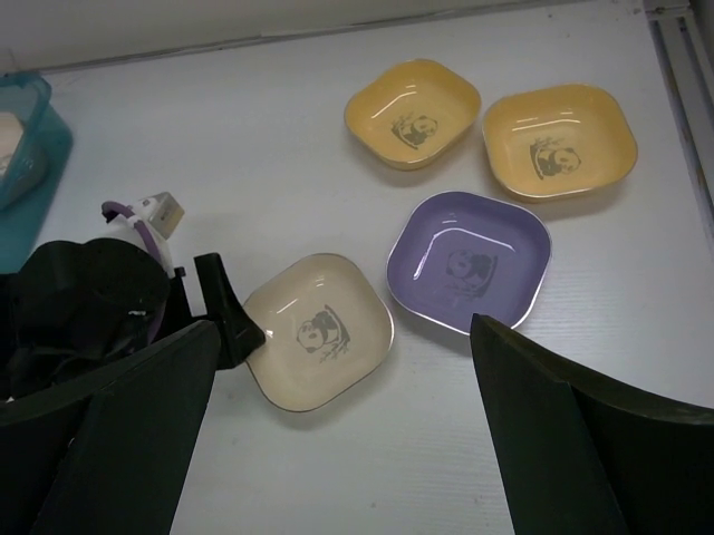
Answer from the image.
**Would the purple plate located at <470, 253> be on the right or left hand side of a person looking over the camera's shoulder?**
right

**Hit the purple plate located at <470, 253> sideways toward the farthest side edge of the frame. Which way is that, left or right?**
left

